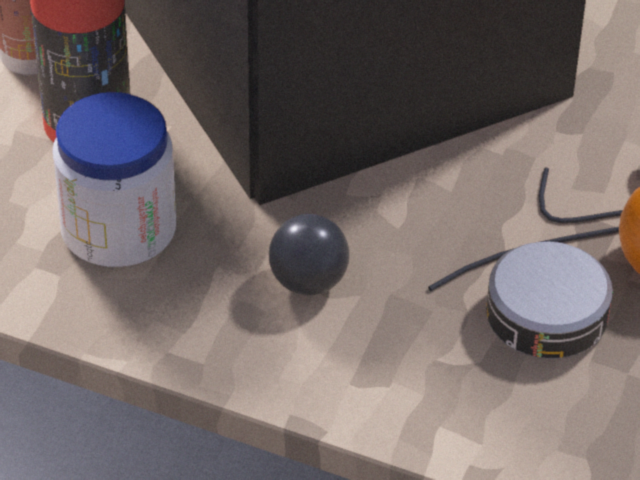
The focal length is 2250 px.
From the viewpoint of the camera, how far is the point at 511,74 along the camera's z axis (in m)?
1.674

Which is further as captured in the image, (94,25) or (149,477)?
(149,477)

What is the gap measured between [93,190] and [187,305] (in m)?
0.108

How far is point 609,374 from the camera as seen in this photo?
5.038 feet

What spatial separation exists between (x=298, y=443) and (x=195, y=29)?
326 mm

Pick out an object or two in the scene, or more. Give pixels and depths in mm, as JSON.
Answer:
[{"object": "ball", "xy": [309, 254], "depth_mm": 1541}, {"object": "jar", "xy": [115, 179], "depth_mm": 1531}]

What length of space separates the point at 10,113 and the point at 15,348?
0.227 metres

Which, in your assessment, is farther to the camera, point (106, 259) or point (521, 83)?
point (521, 83)

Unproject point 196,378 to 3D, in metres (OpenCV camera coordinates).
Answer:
(-0.084, 0.094, 1.528)

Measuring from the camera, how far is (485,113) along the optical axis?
1.690 metres

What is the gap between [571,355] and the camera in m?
1.540

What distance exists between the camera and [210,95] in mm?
1651

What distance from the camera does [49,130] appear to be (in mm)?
1678

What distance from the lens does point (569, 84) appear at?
1.714 metres

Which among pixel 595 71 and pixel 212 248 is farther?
pixel 595 71

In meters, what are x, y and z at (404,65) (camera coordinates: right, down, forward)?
(0.061, -0.125, 1.611)

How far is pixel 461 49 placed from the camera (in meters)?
1.628

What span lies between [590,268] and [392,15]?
223 millimetres
